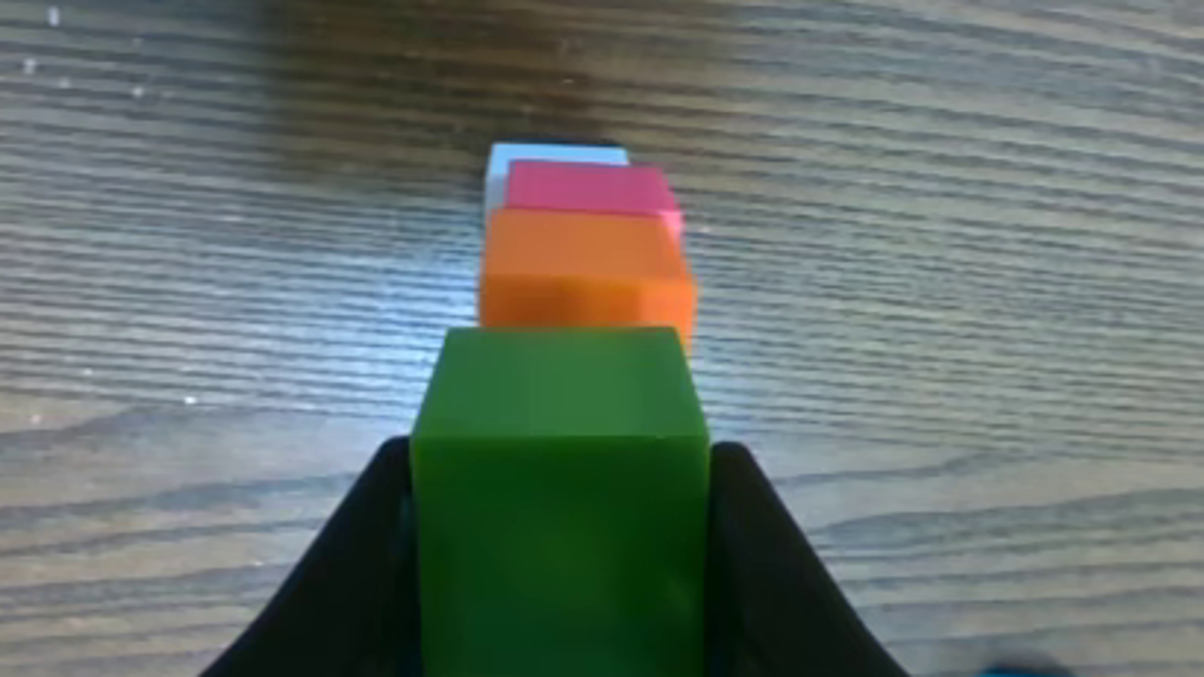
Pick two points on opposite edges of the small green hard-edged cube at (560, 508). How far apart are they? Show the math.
Real span ≈ 2.6 cm
Edge pixels: (419, 511), (705, 506)
Span in pixels = sqrt((705 - 419)^2 + (511 - 506)^2) = 286 px
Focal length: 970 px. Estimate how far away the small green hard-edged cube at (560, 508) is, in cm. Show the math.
Distance from the camera = focal length * real span / span in pixels = 970 * 2.6 / 286 = 8.8 cm
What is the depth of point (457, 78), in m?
0.19
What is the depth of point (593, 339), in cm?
10.8
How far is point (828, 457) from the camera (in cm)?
20.9
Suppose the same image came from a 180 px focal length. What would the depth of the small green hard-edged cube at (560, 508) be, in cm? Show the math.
Distance from the camera = focal length * real span / span in pixels = 180 * 2.6 / 286 = 1.6 cm
